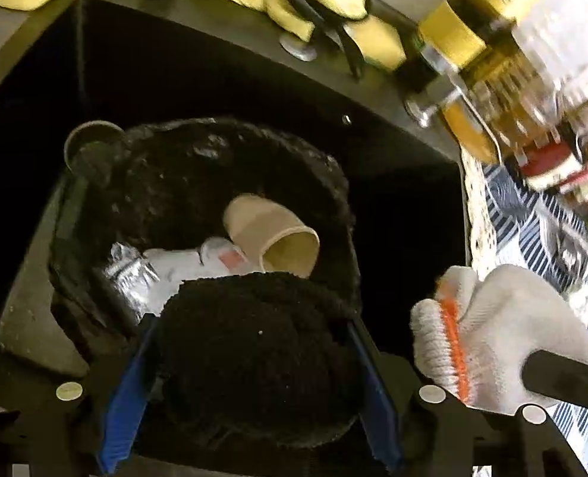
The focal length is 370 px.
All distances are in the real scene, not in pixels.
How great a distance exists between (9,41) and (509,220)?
511mm

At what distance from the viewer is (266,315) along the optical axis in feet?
0.314

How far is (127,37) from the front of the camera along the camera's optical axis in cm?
26.7

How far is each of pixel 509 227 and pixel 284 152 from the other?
10.37 inches

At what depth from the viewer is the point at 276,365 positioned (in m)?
0.090

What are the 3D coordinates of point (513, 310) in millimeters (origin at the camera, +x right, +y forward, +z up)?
(97, 139, -32)

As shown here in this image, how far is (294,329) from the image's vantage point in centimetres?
9.7

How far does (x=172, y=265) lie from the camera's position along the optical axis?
32.2cm

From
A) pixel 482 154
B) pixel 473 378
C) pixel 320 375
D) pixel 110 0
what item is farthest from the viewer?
pixel 482 154

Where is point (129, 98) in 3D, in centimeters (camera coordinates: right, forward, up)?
(-16.6, 33.2, 14.5)

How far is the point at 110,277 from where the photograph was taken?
274 mm

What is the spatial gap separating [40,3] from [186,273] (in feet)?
0.895

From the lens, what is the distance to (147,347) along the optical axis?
0.094 meters

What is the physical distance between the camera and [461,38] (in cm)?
29.2

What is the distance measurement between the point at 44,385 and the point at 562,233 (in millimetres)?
654

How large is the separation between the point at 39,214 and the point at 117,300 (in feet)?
0.496

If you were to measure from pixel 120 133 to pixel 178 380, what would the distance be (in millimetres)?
228

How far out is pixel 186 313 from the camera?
0.098 metres

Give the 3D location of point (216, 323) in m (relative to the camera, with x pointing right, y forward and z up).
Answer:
(-0.020, 0.094, -0.023)

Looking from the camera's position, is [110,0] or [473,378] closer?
[473,378]

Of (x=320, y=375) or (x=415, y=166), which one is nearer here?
(x=320, y=375)

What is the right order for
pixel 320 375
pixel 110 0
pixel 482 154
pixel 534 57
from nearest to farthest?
pixel 320 375, pixel 110 0, pixel 534 57, pixel 482 154

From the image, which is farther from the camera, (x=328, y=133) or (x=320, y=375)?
(x=328, y=133)
